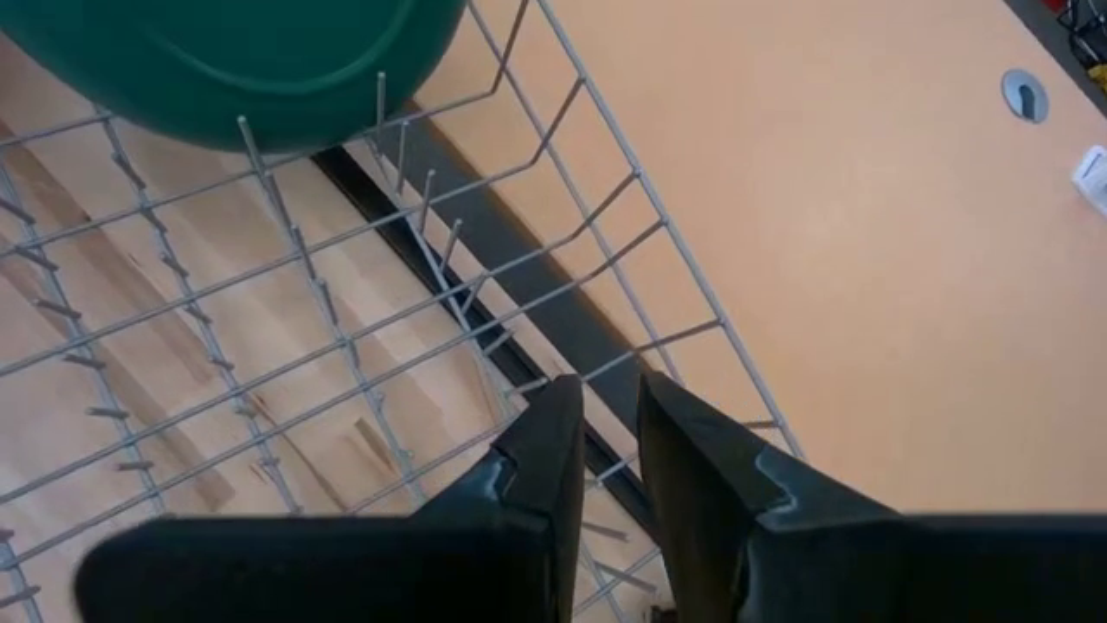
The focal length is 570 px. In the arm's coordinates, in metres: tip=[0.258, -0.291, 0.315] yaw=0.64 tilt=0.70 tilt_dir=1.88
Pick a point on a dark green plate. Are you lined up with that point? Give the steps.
Dark green plate: pixel (185, 63)
Going straight down, the gripper lands at: (448, 466)
Error right in the image ≈ -0.153 m
Error up in the image ≈ 0.181 m
Image right, in the arm's axes = (cos(yaw), sin(yaw)) = (cos(0.64), sin(0.64)) = (0.802, 0.597)
Image up, in the arm's axes = (-sin(yaw), cos(yaw)) = (-0.597, 0.802)
Move = error right × image right + error up × image up = -0.153 × (0.802, 0.597) + 0.181 × (-0.597, 0.802) = (-0.231, 0.054) m
Target = tip + move = (0.258, -0.291) + (-0.231, 0.054) = (0.027, -0.237) m
Distance to move = √((-0.231)² + 0.054²) = 0.237 m
Lined up (within 0.02 m)? 0.237 ≥ 0.02, so no
